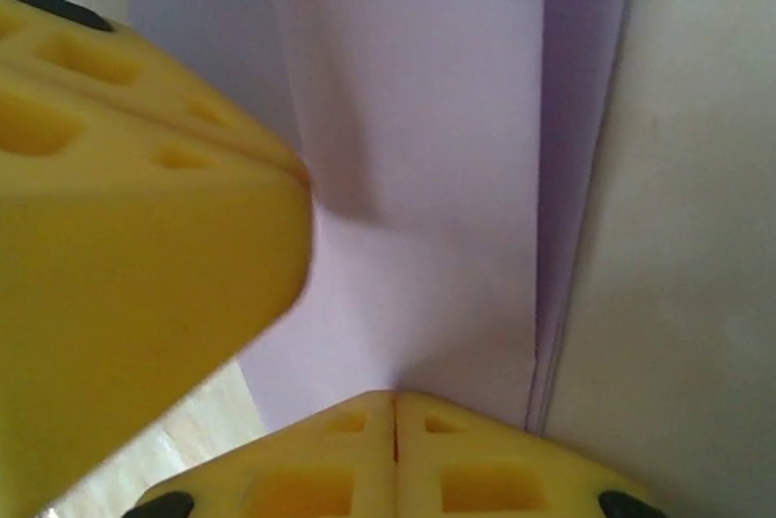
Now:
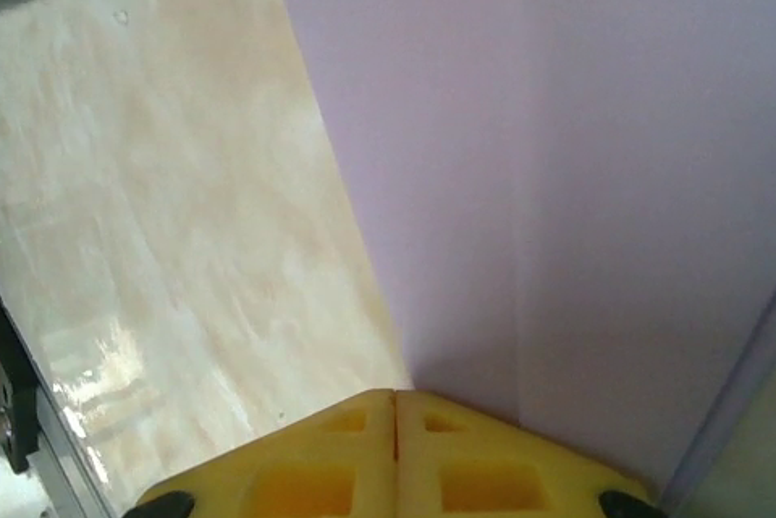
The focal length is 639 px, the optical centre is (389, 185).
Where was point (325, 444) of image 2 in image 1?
on the gripper
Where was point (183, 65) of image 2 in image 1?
hidden
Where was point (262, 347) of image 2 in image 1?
[197, 408]
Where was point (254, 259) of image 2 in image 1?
hidden
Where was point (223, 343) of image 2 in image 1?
hidden
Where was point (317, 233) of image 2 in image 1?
hidden
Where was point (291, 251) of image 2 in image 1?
hidden
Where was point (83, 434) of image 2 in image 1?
hidden
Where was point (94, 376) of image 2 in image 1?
hidden
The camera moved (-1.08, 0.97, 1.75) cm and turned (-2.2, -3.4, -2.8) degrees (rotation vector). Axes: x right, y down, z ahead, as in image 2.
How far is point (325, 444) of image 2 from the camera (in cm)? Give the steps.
Same point in image 1: it moves with the camera, so can't triangulate
Estimated depth ~ 7.4 cm
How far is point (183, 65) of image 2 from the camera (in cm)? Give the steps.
Same point in image 1: hidden, so can't triangulate
Estimated depth ~ 12.7 cm
